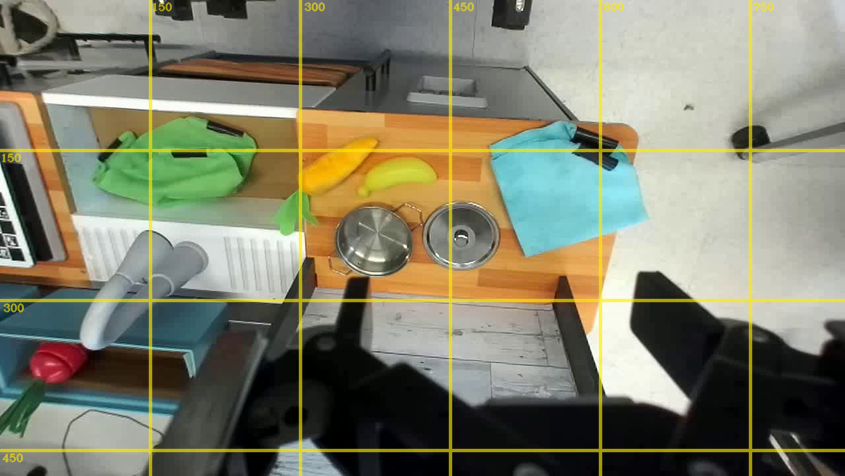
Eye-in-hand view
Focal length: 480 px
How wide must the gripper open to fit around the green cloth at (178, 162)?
0.111 meters
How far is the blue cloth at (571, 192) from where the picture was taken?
0.557 meters
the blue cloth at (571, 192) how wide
0.145 meters
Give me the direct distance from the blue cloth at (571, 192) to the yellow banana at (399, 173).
0.200 meters
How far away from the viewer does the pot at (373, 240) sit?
0.622 meters
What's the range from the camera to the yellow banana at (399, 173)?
0.560 meters
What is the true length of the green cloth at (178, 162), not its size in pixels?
0.229 meters
